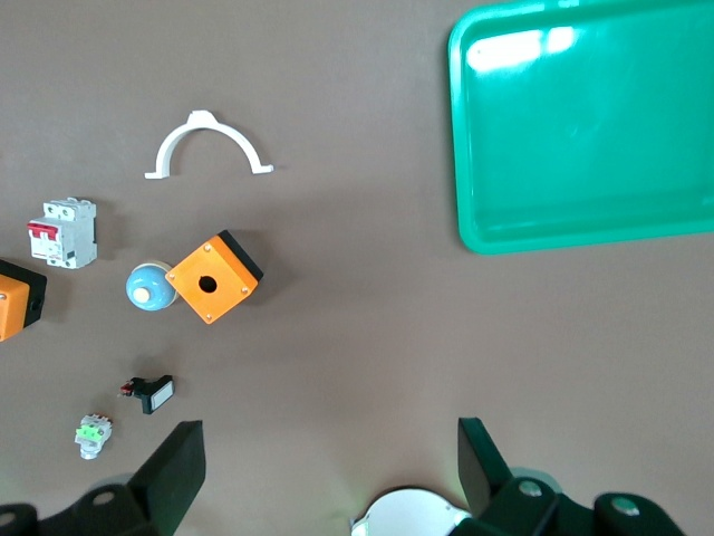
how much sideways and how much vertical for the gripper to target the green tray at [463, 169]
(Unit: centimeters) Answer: right: 13.0, up: 13.4
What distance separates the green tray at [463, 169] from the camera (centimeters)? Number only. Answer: 48.1
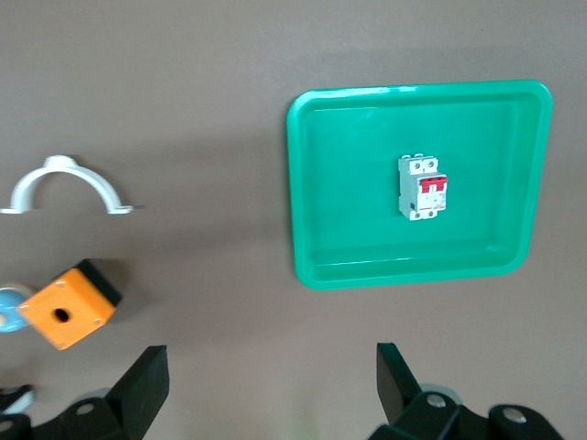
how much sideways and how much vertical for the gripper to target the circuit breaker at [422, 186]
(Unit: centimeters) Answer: right: 16.2, up: 7.1
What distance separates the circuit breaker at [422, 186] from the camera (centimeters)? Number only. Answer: 41.5
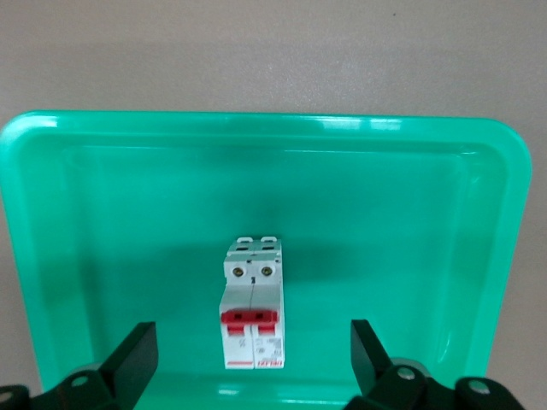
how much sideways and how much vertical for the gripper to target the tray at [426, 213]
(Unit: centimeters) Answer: right: 11.8, up: 4.7
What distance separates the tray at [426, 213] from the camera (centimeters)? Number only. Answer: 23.3
